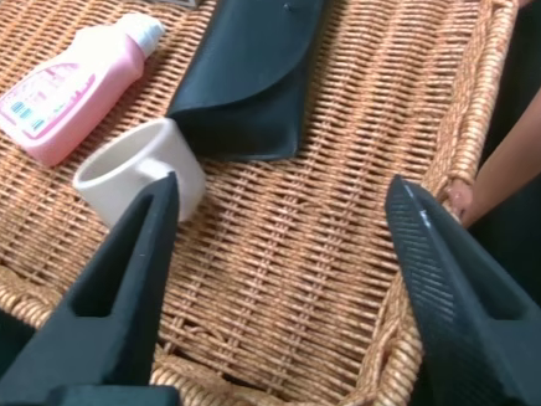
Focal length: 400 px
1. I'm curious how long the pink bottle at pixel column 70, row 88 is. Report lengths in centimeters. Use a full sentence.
The longest side of the pink bottle at pixel column 70, row 88 is approximately 11.4 cm.
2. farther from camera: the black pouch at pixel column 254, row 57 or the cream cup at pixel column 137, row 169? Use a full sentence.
From the camera's viewpoint, the farther of the black pouch at pixel column 254, row 57 and the cream cup at pixel column 137, row 169 is the black pouch.
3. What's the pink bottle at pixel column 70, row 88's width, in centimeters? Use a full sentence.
The breadth of the pink bottle at pixel column 70, row 88 is about 4.7 cm.
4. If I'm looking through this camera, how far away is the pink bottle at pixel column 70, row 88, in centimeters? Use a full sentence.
In this image, the depth of the pink bottle at pixel column 70, row 88 is roughly 24.0 cm.
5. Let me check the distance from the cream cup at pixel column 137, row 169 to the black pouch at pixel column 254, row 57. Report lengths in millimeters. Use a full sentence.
The actual distance between the cream cup at pixel column 137, row 169 and the black pouch at pixel column 254, row 57 is close to 88 mm.
